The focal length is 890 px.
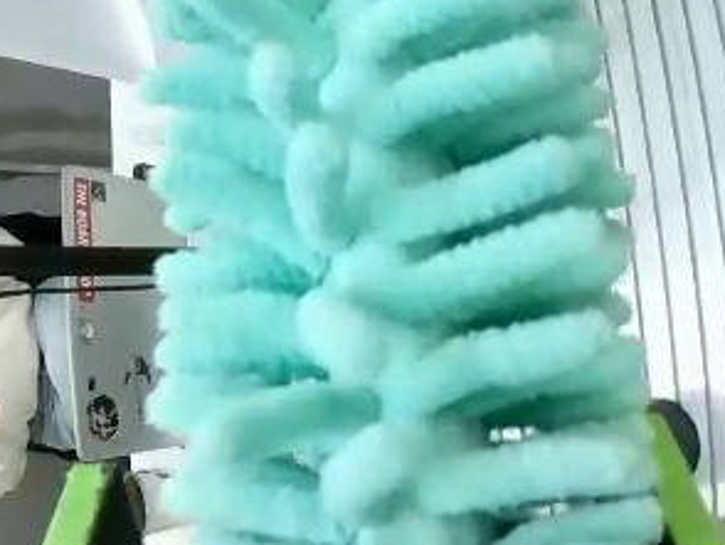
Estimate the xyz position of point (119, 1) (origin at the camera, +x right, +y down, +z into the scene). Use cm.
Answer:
(-23.0, -25.4, 78.7)

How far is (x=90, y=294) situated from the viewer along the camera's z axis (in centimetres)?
100.5

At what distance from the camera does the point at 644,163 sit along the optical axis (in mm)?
732

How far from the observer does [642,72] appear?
0.725 meters

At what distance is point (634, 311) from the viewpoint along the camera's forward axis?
74.2 centimetres

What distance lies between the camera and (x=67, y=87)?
2705 mm

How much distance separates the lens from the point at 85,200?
3.344 ft

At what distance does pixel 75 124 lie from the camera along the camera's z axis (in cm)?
269.7

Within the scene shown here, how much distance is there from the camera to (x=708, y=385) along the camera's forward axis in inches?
26.79

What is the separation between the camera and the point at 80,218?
1.004 meters
